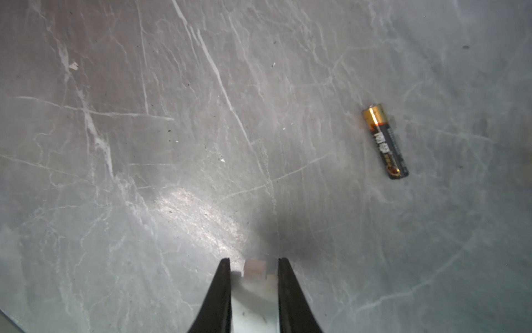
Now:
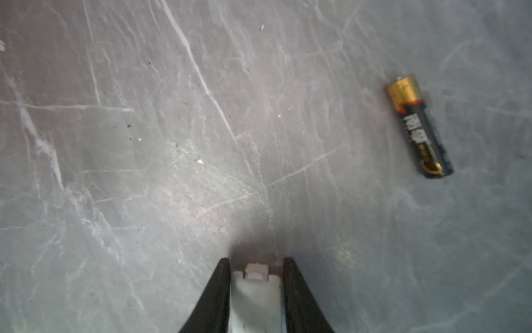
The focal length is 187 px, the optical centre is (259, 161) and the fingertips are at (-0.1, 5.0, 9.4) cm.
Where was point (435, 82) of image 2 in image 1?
[398, 110]
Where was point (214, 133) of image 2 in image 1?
[234, 139]
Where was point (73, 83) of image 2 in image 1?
[128, 97]
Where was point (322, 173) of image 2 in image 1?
[315, 172]
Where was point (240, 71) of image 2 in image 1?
[256, 94]
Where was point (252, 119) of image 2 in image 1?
[264, 130]
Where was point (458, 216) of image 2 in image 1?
[415, 209]
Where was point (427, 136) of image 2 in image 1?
[389, 148]
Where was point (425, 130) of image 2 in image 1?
[388, 143]
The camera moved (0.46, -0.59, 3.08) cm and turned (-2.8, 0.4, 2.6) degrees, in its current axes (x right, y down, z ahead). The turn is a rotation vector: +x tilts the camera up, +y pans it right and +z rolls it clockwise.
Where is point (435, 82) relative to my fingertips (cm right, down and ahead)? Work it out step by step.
Match in image 1: (398, 110)
Lens distortion: small
With the camera's turn undone = (398, 110) rotated by (2.8, -0.4, -2.6) degrees = (395, 94)
Disparity in x = 395 - 435 = -40 px
Pixels from centre = 395 - 259 = 136 px
Depth = (focal length * move right - pixels from centre * move ahead) / disparity = (187 * 0.46 - 136 * 3.08) / (-40) = (86.02 - 418.88) / (-40) = -332.86 / (-40) = 8.3 cm
Right of the camera ~ 7.9 cm
Down from the camera ~ -3.3 cm
From the fingertips = (right, down, depth) - fingertips = (7.9, -3.3, 8.3) - (-0.1, 5.0, 9.4) = (8.0, -8.3, -1.1) cm
Between the fingers? no
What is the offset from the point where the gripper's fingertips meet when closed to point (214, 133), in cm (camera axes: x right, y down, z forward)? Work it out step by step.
Match in image 1: (234, 139)
Lens distortion: small
With the camera's turn undone = (234, 139) rotated by (2.8, -0.4, -2.6) degrees = (231, 131)
Disparity in x = 231 - 214 = 17 px
Pixels from centre = 231 - 259 = -28 px
Depth = (focal length * move right - pixels from centre * move ahead) / disparity = (187 * 0.46 - (-28) * 3.08) / 17 = (86.02 - (-86.24)) / 17 = 172.26 / 17 = 10.1 cm
Right of the camera = (x - centre x) * depth / focal length = (214 - 259) * 10.1 / 187 = -2.4 cm
Down from the camera = (y - centre y) * depth / focal length = (133 - 161) * 10.1 / 187 = -1.5 cm
From the fingertips = (right, down, depth) - fingertips = (-2.4, -1.5, 10.1) - (-0.1, 5.0, 9.4) = (-2.3, -6.5, 0.7) cm
Between the fingers? no
